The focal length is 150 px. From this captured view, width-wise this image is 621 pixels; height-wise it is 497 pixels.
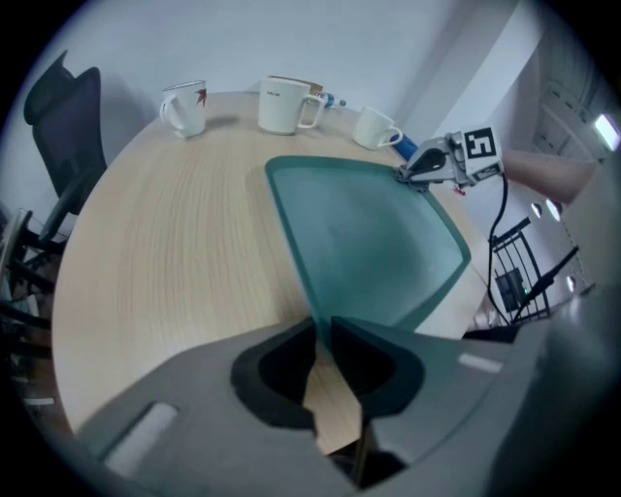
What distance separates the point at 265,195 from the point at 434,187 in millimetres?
486

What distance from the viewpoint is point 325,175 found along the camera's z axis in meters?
0.208

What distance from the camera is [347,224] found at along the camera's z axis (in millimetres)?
169

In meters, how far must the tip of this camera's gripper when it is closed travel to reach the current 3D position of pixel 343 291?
0.037

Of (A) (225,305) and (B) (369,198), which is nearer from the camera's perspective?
(A) (225,305)

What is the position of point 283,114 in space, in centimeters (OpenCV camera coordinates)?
(-5.0, -23.9, 20.5)

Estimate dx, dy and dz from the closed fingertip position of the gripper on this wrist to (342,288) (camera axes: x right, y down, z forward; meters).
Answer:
(0.021, -0.013, 0.027)

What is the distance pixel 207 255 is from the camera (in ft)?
0.356

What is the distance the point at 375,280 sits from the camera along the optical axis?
0.481ft

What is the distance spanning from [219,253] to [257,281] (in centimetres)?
4.2

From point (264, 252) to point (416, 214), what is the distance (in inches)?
10.24

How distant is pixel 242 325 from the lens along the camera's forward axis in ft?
0.303

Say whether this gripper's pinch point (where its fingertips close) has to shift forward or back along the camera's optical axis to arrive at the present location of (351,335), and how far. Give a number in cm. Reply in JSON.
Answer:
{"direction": "back", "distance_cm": 2.6}

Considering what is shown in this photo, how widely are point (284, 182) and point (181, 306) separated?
0.567 ft

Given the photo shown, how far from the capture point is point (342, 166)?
227 millimetres

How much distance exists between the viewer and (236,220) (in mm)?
131

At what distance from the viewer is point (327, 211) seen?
17.2cm

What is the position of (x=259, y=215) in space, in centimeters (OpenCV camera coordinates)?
(-5.3, -3.3, 14.1)

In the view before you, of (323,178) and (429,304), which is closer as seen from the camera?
(429,304)

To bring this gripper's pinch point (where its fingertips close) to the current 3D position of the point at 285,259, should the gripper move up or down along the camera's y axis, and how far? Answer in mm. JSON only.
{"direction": "up", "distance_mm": 43}

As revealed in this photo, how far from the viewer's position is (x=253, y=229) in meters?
0.132

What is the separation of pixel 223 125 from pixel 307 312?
37.3cm

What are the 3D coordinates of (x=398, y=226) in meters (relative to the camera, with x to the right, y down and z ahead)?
(0.125, -0.031, 0.194)

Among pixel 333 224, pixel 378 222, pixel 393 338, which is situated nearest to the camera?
pixel 393 338

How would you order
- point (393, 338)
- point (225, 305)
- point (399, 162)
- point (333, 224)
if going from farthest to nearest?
point (399, 162), point (333, 224), point (225, 305), point (393, 338)
